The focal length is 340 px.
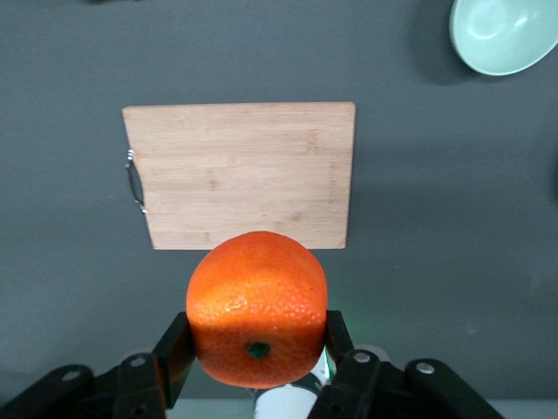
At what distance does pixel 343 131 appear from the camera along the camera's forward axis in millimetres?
486

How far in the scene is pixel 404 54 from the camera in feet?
1.479

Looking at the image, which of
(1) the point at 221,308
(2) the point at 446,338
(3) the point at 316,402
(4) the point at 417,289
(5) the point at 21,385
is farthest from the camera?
(5) the point at 21,385

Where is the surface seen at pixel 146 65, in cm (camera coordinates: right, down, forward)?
(-18.5, -20.4, 46.2)

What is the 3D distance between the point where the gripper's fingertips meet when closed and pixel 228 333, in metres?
0.034

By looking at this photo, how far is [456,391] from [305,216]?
0.458 m

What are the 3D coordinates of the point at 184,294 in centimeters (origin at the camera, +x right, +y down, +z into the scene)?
(-18.3, 15.3, 63.6)

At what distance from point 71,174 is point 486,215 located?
26.57 inches

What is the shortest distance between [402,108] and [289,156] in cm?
17.5

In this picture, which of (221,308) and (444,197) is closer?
(221,308)

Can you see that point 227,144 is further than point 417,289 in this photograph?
No

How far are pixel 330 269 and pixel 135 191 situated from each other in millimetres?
356

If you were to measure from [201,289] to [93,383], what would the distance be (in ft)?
0.160

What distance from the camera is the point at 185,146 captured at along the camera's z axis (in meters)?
0.500

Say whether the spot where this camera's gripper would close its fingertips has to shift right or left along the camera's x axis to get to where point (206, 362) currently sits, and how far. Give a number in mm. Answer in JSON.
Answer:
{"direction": "left", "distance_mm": 22}

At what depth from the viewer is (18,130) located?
0.504 m

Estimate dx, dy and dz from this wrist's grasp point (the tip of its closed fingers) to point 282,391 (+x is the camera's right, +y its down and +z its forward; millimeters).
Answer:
(11, 225, 377)

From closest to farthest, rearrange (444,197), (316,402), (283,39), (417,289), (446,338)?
(316,402) < (283,39) < (444,197) < (417,289) < (446,338)

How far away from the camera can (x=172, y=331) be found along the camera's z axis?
137mm

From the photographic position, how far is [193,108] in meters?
0.476

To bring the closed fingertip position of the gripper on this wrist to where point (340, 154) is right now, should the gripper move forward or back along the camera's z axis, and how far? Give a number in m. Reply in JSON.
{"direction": "forward", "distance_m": 0.336}

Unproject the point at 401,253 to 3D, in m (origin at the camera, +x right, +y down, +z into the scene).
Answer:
(0.208, 0.070, 0.587)

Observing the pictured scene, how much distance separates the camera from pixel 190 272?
24.13 inches

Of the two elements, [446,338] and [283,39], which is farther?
[446,338]

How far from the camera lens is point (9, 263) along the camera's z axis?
611mm

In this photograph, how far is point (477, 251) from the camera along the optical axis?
1.912 ft

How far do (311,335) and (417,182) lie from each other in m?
0.450
